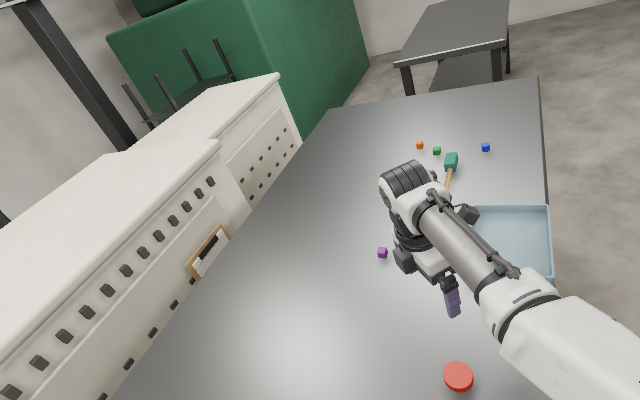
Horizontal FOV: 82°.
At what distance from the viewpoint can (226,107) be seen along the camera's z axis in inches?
88.10

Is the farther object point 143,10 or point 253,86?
point 143,10

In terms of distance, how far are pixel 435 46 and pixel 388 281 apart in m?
2.090

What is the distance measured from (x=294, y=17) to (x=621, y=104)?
8.824 ft

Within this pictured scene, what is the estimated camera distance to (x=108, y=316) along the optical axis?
113.8 centimetres

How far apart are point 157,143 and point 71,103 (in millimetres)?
2554

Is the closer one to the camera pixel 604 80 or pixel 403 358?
pixel 403 358

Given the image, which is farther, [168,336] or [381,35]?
[381,35]

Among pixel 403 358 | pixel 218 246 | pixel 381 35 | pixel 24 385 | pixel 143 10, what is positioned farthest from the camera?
pixel 381 35

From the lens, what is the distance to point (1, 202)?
3374mm

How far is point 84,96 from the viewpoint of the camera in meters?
3.296

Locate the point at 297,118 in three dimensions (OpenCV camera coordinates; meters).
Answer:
(-0.209, -0.755, 3.413)

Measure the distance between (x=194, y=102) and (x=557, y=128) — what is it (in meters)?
2.585

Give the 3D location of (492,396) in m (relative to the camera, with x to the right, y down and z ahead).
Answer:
(0.310, 0.353, 0.662)

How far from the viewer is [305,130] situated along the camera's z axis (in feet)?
11.588

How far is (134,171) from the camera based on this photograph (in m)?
1.570

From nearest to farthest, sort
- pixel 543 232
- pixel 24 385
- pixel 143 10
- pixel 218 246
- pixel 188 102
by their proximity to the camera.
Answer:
1. pixel 543 232
2. pixel 24 385
3. pixel 218 246
4. pixel 188 102
5. pixel 143 10

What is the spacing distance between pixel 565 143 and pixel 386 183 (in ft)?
8.264

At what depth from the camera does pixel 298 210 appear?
1.338 m

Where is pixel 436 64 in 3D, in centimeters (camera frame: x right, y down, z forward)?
(137.0, -159.4, 433.1)

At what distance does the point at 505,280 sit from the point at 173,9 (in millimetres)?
3534

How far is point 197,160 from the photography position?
4.773 feet

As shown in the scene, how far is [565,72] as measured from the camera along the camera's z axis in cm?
319.0
